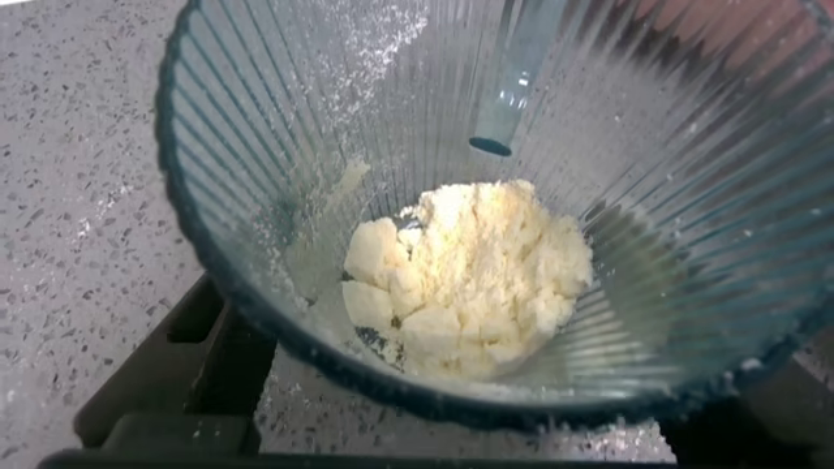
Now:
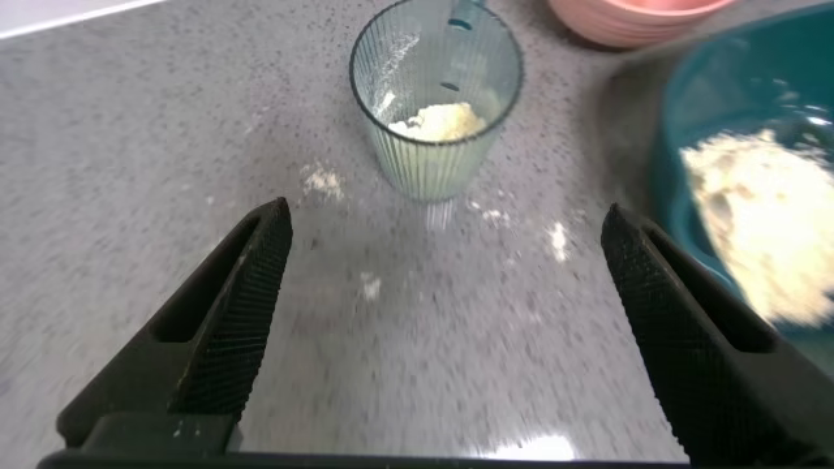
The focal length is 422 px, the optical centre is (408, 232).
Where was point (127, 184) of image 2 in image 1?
out of view
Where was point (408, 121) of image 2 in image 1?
[399, 217]
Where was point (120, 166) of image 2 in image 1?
out of view
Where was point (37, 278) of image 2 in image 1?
out of view
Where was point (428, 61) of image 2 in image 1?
[445, 86]
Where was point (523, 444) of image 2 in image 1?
out of view
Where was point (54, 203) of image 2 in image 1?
out of view
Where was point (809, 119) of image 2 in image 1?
out of view
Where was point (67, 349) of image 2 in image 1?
out of view
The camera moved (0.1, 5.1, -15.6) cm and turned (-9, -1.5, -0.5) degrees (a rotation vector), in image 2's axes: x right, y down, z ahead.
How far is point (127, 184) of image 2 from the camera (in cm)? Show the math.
Match in image 1: out of view, so can't triangulate
Depth by eye ≈ 30.7 cm
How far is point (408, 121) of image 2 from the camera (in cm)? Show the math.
Match in image 1: (399, 217)
Lens distortion: small
Without the rotation = (399, 217) rotated by (9, 1.5, 0.5) degrees = (410, 150)
Disparity in y = 150 - 121 = 29 px
Pixels from centre = 150 - 232 = -82 px
Depth = (focal length · move down - pixels from centre · move ahead) / disparity = (422 · 5.1 - (-82) · (-15.6)) / 29 = (2152.2 - 1279.2) / 29 = 873 / 29 = 30.1 cm
